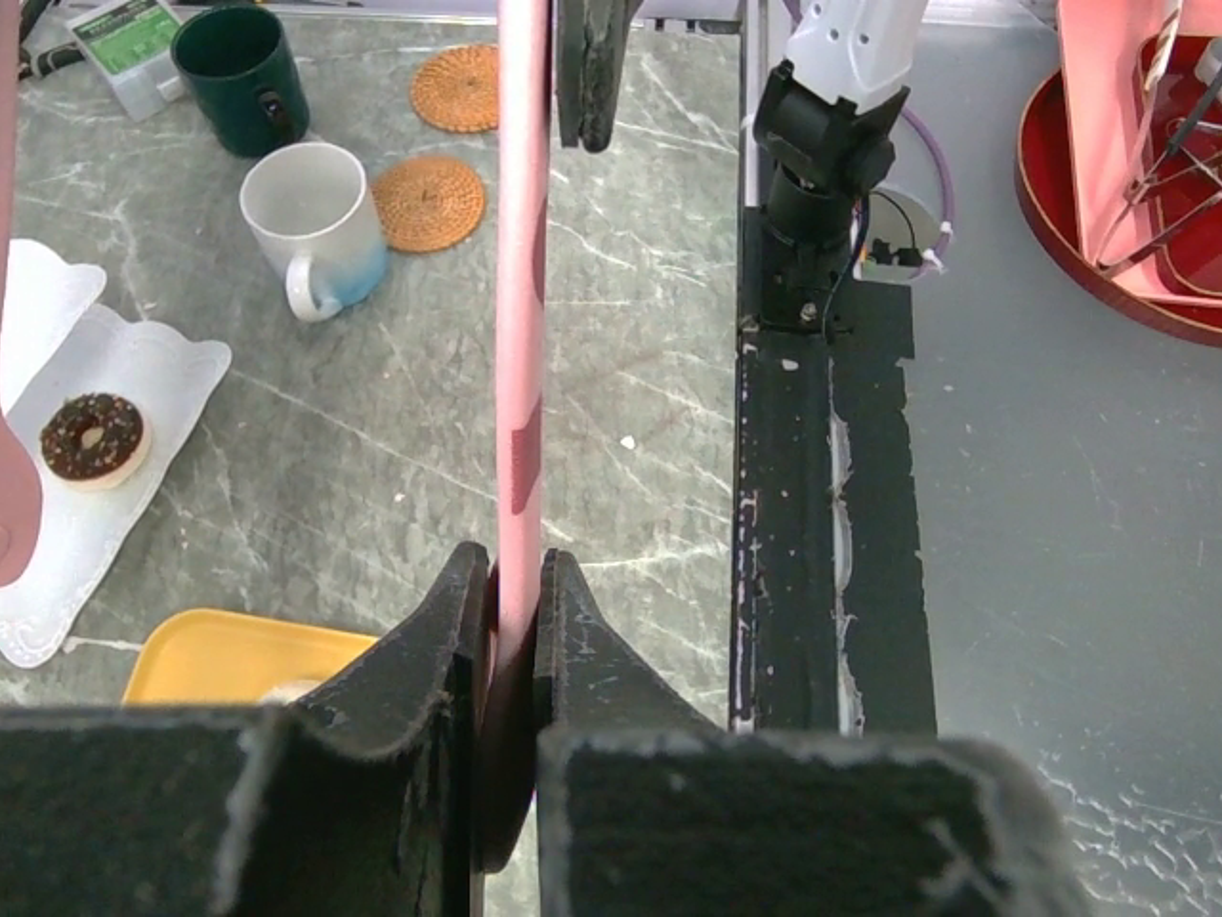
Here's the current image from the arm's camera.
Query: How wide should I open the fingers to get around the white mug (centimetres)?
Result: 8.1 cm
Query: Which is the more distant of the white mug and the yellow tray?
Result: The white mug
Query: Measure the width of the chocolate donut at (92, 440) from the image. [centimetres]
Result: 7.1 cm
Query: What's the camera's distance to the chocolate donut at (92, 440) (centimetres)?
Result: 55.9 cm
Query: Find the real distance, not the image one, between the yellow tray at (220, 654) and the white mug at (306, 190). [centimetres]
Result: 32.9 cm
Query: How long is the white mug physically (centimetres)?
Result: 11.7 cm
